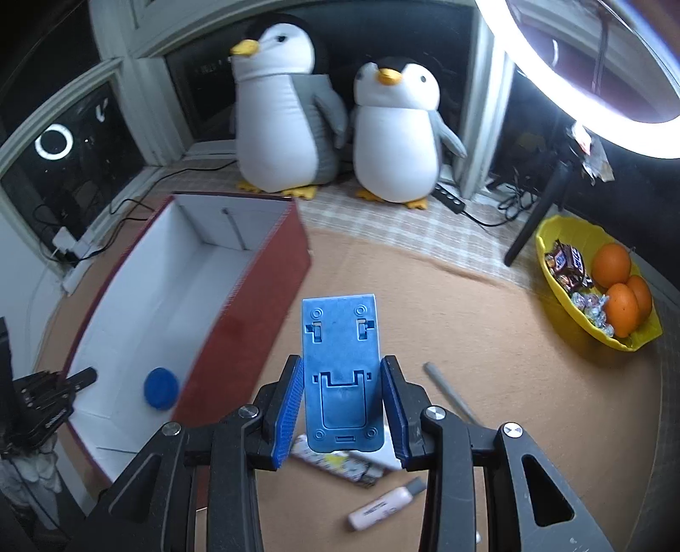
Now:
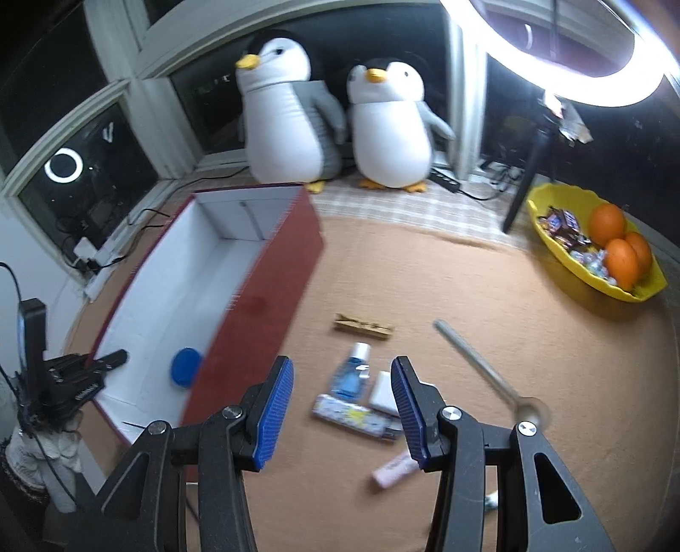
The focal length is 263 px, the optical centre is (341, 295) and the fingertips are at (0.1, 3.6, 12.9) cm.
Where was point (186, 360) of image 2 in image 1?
[159, 381]
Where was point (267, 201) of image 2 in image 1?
[251, 212]
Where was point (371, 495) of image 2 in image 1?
[346, 533]
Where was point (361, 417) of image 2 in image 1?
[339, 462]
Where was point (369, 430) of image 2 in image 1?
[347, 475]
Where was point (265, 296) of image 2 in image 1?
[246, 320]
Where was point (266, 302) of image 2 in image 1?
[246, 327]
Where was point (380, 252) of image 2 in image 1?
[369, 277]
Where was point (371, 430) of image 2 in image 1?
[348, 476]
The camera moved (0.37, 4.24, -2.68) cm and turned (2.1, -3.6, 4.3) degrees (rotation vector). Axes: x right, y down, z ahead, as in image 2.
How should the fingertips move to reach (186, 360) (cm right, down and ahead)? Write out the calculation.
In image 1: (159, 381)
Lens distortion: too large to triangulate
Depth ≈ 26.6 cm
Right of the camera ≈ -18.3 cm
Down from the camera ≈ 7.7 cm
Offset = (right, down, depth) - fingertips = (-18.3, 7.7, 26.6) - (0.1, 3.6, 12.9) = (-18.4, 4.1, 13.7) cm
Between the fingers? no
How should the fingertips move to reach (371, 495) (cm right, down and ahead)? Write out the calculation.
In image 1: (346, 533)
Lens distortion: too large to triangulate
Depth ≈ 18.3 cm
Right of the camera ≈ 2.7 cm
Down from the camera ≈ 17.8 cm
Offset = (right, down, depth) - fingertips = (2.7, 17.8, 18.3) - (0.1, 3.6, 12.9) = (2.6, 14.2, 5.4) cm
Between the fingers? no
